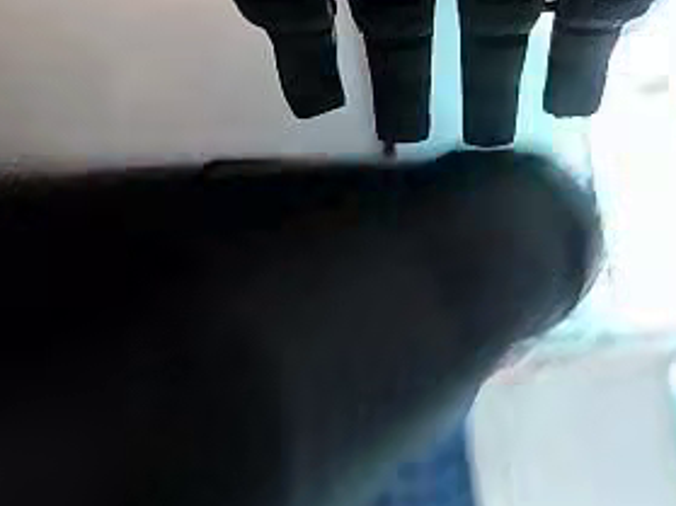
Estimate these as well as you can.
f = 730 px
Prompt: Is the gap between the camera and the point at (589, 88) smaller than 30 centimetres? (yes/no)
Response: yes

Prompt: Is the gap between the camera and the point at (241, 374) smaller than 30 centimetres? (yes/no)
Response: yes

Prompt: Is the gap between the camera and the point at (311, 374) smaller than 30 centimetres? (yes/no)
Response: yes

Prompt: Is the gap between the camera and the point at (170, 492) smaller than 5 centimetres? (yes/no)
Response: no

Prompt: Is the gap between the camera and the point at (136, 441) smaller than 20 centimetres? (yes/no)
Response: yes

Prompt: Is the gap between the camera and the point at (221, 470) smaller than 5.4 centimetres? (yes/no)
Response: no

